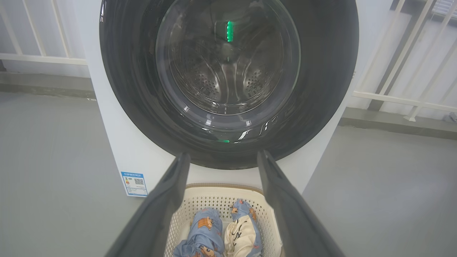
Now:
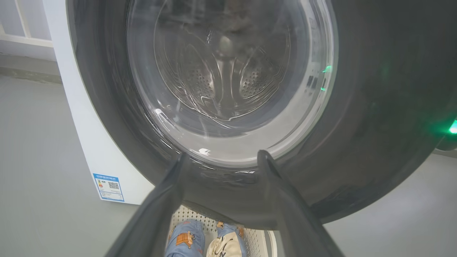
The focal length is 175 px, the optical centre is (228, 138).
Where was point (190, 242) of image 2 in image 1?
[209, 225]
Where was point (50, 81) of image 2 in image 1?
[67, 95]
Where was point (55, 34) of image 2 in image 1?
[89, 54]
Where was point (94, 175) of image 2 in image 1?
[122, 173]
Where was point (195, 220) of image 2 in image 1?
[212, 208]
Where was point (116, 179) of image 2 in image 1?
[141, 175]
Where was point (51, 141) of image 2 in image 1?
[77, 148]
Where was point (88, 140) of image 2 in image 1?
[117, 141]
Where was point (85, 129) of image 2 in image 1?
[115, 132]
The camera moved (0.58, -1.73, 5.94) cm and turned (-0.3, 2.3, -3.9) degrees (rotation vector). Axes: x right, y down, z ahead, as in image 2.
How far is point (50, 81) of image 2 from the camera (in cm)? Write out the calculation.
In image 1: (67, 95)
Lens distortion: too large to triangulate
Estimated depth ~ 112.1 cm
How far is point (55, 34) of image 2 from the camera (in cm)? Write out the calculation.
In image 1: (89, 54)
Lens distortion: too large to triangulate
Estimated depth ~ 28.0 cm
